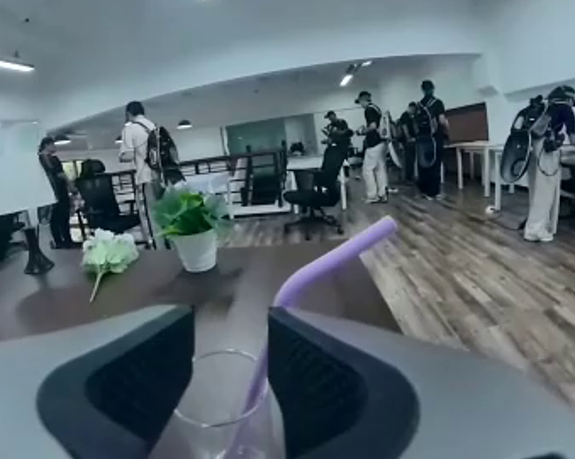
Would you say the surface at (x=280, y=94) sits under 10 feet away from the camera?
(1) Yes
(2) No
2
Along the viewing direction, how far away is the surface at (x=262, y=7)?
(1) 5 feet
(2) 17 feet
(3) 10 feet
3
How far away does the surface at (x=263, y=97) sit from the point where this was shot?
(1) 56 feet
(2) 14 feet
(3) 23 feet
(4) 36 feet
2
